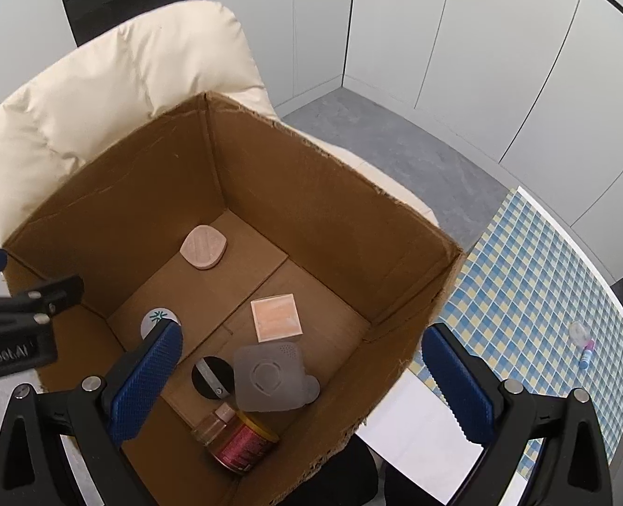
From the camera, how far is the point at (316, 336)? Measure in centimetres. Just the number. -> 36
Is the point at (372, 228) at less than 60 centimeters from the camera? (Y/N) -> Y
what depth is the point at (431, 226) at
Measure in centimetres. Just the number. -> 20
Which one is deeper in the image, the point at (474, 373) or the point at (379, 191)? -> point at (379, 191)
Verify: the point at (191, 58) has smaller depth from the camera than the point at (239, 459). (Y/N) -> N
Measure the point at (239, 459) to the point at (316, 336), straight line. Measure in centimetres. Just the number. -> 18
